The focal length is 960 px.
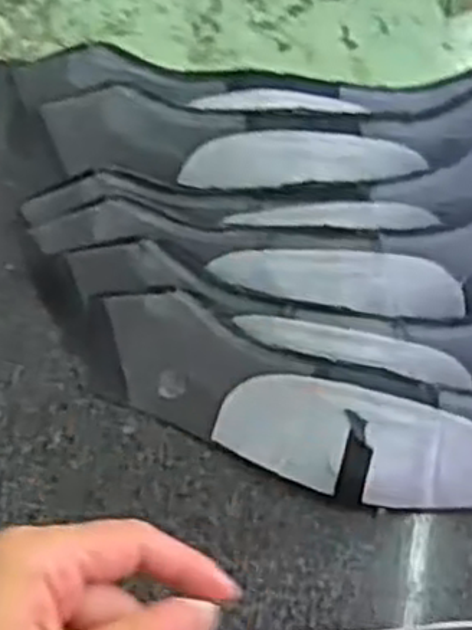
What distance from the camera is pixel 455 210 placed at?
19.86 inches

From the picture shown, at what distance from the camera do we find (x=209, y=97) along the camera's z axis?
549 millimetres

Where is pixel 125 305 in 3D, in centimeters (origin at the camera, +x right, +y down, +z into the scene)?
(-6.0, -0.5, 53.0)

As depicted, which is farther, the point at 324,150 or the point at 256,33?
the point at 256,33

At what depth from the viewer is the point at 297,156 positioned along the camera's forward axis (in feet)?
1.675

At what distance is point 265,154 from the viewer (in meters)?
0.516

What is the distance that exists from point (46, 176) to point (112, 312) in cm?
9.9

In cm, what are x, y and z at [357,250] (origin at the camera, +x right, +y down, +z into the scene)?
(6.2, -3.2, 48.8)

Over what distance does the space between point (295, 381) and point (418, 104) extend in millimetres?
167

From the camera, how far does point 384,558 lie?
50.3 centimetres

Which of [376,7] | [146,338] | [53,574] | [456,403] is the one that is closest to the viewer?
[53,574]

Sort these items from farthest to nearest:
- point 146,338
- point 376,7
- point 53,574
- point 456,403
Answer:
point 376,7 > point 146,338 > point 456,403 > point 53,574

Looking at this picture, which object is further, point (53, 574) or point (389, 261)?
point (389, 261)

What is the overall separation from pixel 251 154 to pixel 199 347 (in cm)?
10.6

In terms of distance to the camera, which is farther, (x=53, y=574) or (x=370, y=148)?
(x=370, y=148)

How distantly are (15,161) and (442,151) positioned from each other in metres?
0.248

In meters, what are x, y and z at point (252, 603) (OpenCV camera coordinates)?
(0.009, 0.153, 0.502)

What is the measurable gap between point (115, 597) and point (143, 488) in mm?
184

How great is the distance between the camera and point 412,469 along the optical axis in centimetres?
47.5

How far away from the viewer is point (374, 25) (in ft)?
2.042

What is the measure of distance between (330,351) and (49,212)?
0.587ft

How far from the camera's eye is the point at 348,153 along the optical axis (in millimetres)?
505

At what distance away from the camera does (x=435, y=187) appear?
50.4cm
